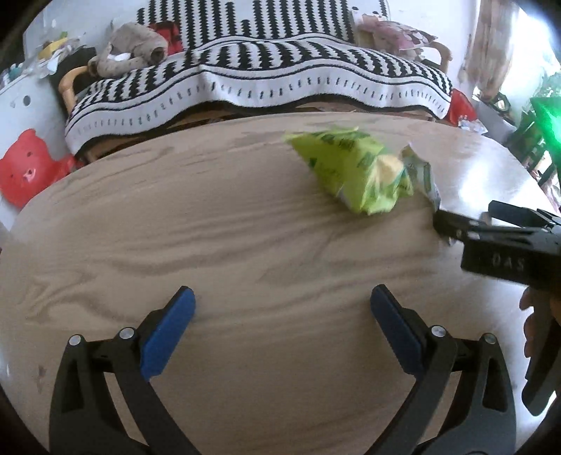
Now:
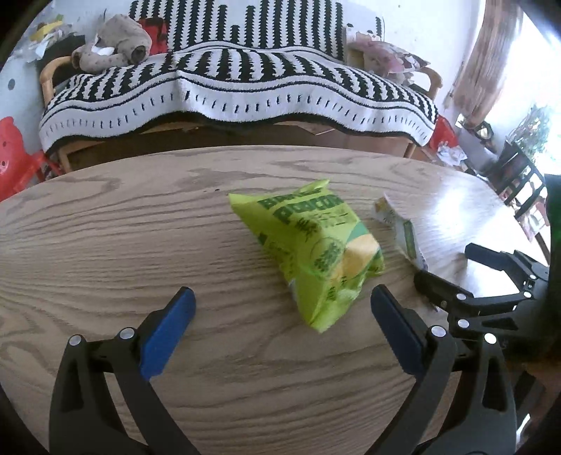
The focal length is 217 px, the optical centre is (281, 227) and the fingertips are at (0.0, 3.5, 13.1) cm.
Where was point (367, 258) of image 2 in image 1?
[396, 172]
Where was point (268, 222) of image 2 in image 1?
[317, 146]
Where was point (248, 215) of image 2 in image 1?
[299, 145]
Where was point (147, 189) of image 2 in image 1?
[199, 150]
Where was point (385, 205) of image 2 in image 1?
[409, 151]
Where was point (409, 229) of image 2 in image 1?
[427, 170]
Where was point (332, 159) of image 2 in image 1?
[358, 120]
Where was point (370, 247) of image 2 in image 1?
[397, 165]
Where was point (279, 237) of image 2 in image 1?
[326, 160]
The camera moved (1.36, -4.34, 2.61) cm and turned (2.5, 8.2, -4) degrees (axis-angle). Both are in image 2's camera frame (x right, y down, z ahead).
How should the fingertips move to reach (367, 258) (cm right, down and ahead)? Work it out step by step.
Same point in image 1: (396, 172)
Lens distortion: too large to triangulate
Depth ≈ 11.1 cm
Right of the camera ≈ 4.7 cm
Down from the camera ≈ 1.7 cm
Offset = (right, down, depth) − fingertips = (4.7, 1.7, 11.1) − (0.0, 3.5, 13.1) = (4.7, -1.8, -2.0) cm
Would closing now pinch that exact spot? no
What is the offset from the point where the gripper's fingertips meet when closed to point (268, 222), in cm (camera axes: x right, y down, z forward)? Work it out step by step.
Same point in image 1: (317, 146)
Lens distortion: too large to triangulate
Depth ≈ 11.1 cm
Right of the camera = (x − centre x) × depth ÷ focal length = (268 − 281) × 11.1 ÷ 217 = -0.7 cm
Down from the camera = (y − centre y) × depth ÷ focal length = (222 − 227) × 11.1 ÷ 217 = -0.3 cm
Offset = (right, down, depth) − fingertips = (-0.7, -0.3, 11.1) − (0.0, 3.5, 13.1) = (-0.7, -3.8, -2.0) cm
Would closing now pinch that exact spot? no
